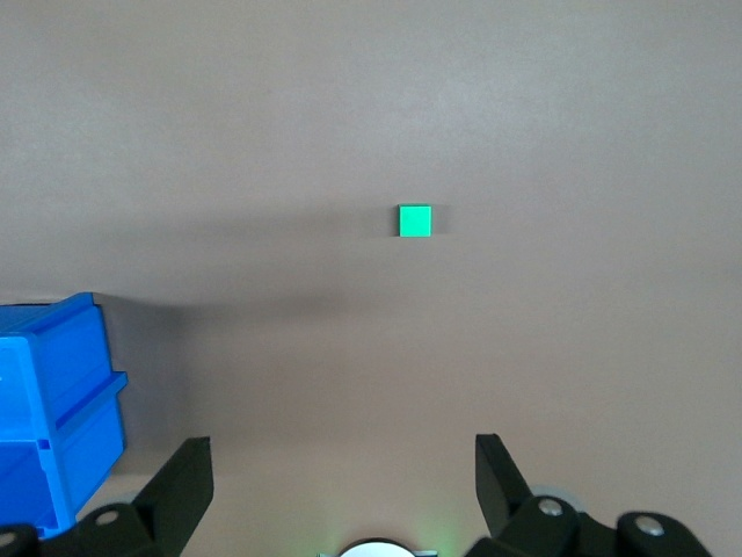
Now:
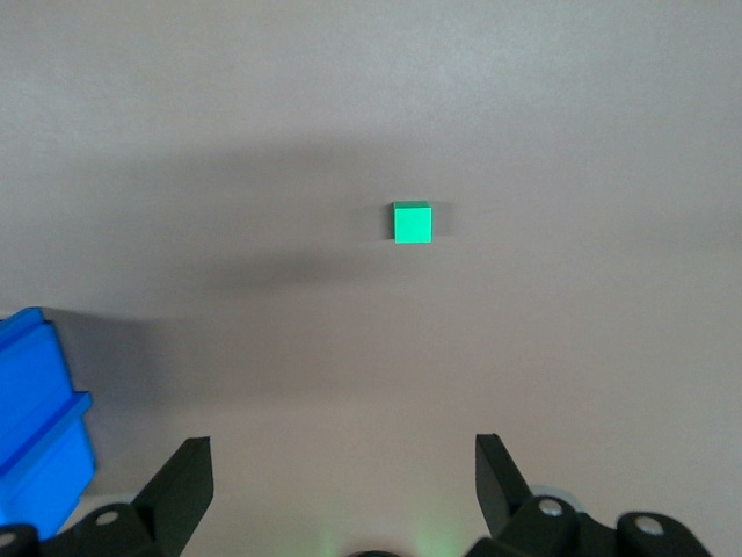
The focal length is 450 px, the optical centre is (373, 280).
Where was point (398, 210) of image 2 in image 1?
[403, 208]
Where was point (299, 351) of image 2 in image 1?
[314, 336]
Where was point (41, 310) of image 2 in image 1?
[92, 295]
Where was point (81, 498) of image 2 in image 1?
[108, 475]
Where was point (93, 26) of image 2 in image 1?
[162, 59]
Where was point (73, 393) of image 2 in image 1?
[112, 373]
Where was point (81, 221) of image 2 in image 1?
[135, 217]
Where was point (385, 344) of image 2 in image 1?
[390, 331]
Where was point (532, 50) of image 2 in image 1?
[512, 81]
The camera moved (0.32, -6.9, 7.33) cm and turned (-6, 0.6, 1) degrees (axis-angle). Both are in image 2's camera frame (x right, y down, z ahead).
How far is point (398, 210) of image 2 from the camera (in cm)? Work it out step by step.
In image 1: (403, 208)
Lens distortion: small
Without the rotation = (403, 208) rotated by (6, -0.6, -1) degrees = (397, 158)
Disparity in y = 158 − 210 = -52 px
Pixels from centre = 158 − 280 = -122 px
Depth = (focal length × move down − pixels from centre × move ahead) / disparity = (450 × (-6.9) − (-122) × 7.33) / (-52) = (-3105 − (-894.26)) / (-52) = -2210.74 / (-52) = 42.5 cm
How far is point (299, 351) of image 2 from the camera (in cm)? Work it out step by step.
In image 1: (314, 336)
Lens distortion: small
Without the rotation = (314, 336) rotated by (6, -0.6, -1) degrees = (310, 290)
Disparity in y = 290 − 351 = -61 px
Pixels from centre = 290 − 280 = 10 px
Depth = (focal length × move down − pixels from centre × move ahead) / disparity = (450 × (-6.9) − 10 × 7.33) / (-61) = (-3105 − 73.3) / (-61) = -3178.3 / (-61) = 52.1 cm
